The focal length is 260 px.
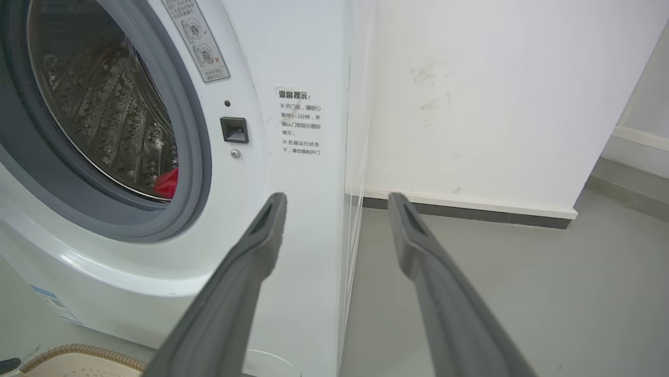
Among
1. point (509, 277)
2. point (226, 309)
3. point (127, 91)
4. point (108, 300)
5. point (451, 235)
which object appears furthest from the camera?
point (451, 235)

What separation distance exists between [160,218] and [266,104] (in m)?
0.217

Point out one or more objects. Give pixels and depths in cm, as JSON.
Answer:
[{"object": "grey gasket", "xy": [196, 157], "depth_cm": 24.3}, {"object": "perforated steel drum", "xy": [104, 104], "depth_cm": 55.2}]

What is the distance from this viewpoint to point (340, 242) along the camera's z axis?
242 millimetres

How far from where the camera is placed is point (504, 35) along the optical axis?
2.031 ft

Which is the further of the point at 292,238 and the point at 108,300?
the point at 108,300

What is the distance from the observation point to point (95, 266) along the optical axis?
0.379m

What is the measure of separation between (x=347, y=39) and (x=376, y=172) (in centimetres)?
74.0

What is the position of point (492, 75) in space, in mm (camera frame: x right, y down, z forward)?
(422, -294, 667)

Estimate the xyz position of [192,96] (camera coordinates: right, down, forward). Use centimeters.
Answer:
(-12.0, -7.7, 21.7)

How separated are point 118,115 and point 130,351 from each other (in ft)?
1.669

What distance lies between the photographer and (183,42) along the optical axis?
19.2 centimetres

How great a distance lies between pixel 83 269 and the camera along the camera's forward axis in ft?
1.230

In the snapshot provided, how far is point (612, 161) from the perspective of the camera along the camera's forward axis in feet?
3.679

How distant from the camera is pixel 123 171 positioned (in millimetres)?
547

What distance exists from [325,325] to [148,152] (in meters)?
0.587

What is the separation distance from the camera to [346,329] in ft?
1.805

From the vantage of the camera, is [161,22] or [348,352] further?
[348,352]
